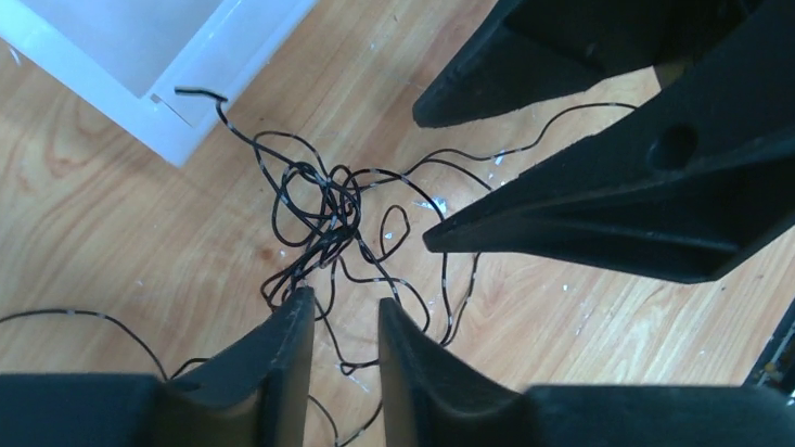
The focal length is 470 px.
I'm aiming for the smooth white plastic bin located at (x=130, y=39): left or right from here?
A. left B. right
A. left
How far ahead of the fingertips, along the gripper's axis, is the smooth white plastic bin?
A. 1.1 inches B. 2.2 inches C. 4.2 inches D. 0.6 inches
C. 4.2 inches
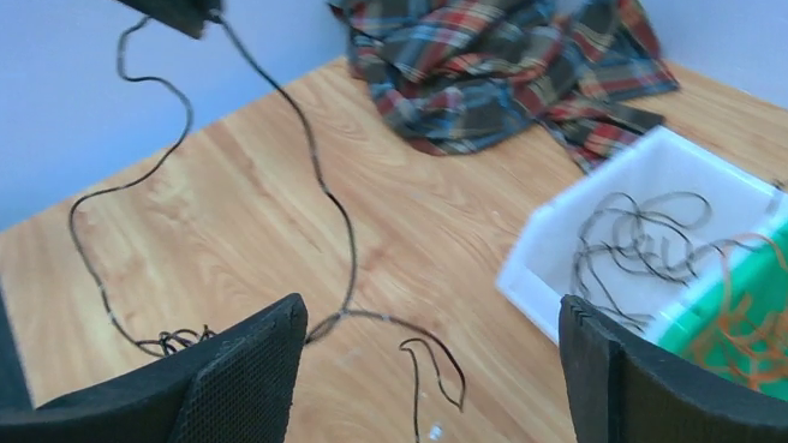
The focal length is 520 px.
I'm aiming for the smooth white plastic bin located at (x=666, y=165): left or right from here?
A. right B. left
A. right
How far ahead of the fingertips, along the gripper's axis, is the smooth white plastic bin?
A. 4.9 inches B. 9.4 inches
B. 9.4 inches
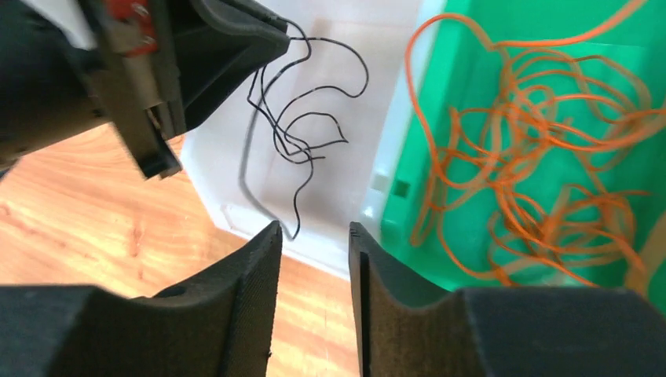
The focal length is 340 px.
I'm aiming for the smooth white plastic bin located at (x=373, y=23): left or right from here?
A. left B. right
B. right
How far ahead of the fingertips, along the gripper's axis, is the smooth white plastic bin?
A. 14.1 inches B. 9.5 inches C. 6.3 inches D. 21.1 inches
C. 6.3 inches
